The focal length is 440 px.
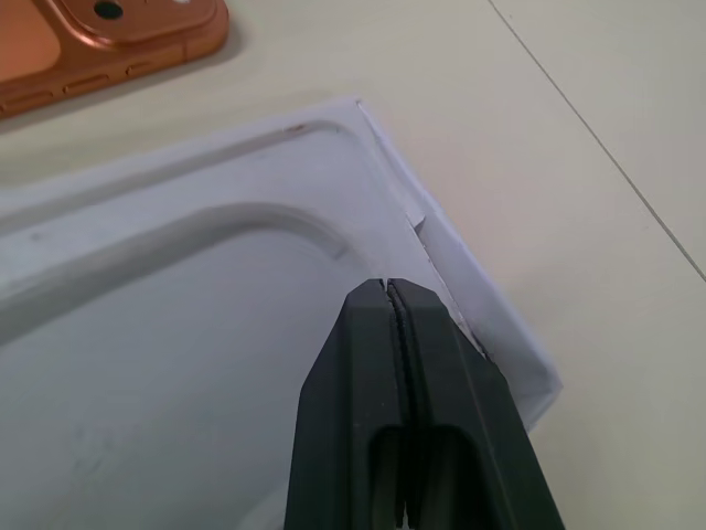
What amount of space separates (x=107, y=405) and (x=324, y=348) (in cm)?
4.4

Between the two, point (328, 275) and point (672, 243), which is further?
point (672, 243)

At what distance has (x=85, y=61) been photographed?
113mm

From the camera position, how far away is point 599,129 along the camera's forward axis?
186 millimetres

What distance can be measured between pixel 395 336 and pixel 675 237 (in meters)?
0.17

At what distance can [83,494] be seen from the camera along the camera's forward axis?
77 mm

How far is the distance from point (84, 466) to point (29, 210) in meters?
0.05

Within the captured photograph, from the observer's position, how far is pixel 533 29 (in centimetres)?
19.9

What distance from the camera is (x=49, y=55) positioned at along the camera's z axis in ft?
0.36

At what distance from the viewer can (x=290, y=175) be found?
4.35 inches

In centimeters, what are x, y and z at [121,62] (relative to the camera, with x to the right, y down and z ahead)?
(-6.1, -5.5, 11.7)

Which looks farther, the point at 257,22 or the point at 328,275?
the point at 257,22

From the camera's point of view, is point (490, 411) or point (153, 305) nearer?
point (490, 411)

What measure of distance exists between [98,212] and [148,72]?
0.05m

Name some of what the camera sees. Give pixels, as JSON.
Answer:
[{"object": "white moulded insert", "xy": [166, 363]}]

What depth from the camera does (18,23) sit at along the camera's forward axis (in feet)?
0.35

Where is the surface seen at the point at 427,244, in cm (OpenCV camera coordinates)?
(2.1, -0.5, 11.6)

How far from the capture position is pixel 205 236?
0.323 feet
